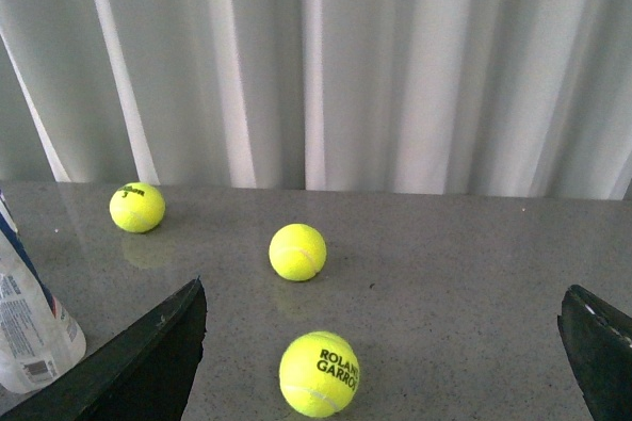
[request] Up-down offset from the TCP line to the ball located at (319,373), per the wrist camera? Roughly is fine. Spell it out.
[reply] Down by eight inches.
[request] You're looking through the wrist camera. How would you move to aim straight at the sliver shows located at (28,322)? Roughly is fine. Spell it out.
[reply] Left by ten inches; down by seven inches.
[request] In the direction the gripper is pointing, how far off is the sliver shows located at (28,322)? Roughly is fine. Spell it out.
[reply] Six inches.
